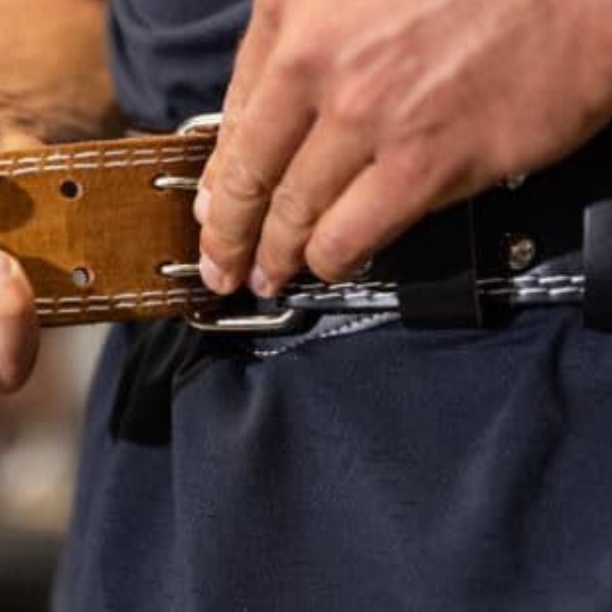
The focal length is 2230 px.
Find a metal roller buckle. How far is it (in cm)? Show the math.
Position in the image: (192, 271)
Opposite edges: (176, 131), (253, 334)
Apparent size = sqrt((253 - 176)^2 + (334 - 131)^2) = 217 px
True size ≈ 7.8 cm
Depth = focal length * true size / apparent size = 2230 * 7.8 / 217 = 80.2 cm
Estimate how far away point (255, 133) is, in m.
0.721
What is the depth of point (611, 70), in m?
0.677
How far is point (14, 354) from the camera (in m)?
0.785
